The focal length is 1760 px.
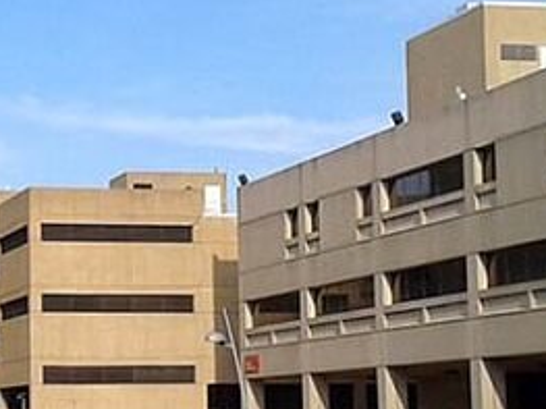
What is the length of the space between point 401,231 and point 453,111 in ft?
17.2

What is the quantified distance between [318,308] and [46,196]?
1616 centimetres

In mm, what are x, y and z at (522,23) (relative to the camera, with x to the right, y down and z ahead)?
(9022, -6589, 66337)

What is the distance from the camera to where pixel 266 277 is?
72538 mm

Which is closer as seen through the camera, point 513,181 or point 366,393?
point 513,181

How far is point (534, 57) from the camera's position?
66024 millimetres

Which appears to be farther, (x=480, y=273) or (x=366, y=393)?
(x=366, y=393)

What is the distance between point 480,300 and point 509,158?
479 centimetres

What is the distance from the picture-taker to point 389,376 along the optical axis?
64.0 meters

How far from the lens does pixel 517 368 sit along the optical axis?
6557 cm

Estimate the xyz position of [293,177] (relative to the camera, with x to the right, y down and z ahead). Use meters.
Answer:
(0.79, -1.07, 70.63)

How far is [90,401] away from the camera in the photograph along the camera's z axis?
258 feet

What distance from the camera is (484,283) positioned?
58062 mm

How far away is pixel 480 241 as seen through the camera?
57939 mm

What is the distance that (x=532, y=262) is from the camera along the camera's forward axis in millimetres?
56070

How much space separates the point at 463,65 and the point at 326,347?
1181 centimetres

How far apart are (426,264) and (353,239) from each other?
5.10m

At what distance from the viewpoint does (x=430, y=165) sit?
201 ft

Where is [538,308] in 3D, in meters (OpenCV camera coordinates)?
(8.07, 3.20, 55.17)

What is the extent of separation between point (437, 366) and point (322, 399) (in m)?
7.06
